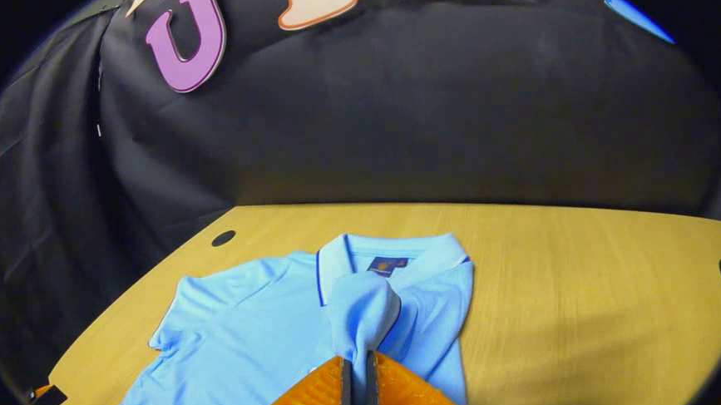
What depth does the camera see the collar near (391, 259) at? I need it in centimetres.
Close to 29.9 centimetres.
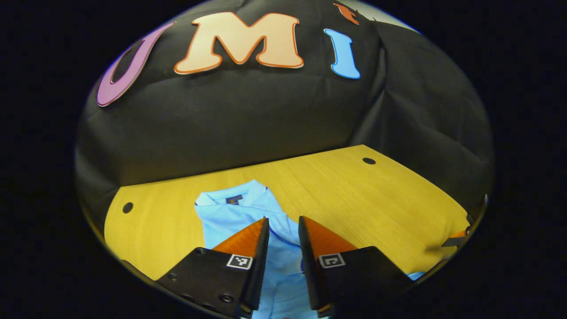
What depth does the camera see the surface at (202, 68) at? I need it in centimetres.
Close to 22.6 centimetres.
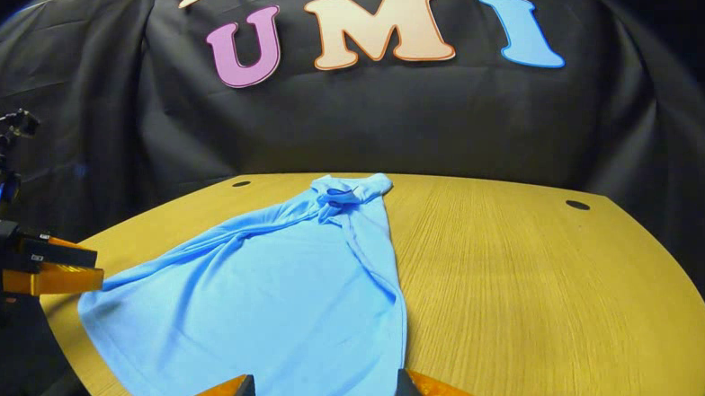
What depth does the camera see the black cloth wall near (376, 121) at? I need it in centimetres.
Close to 73.6 centimetres.
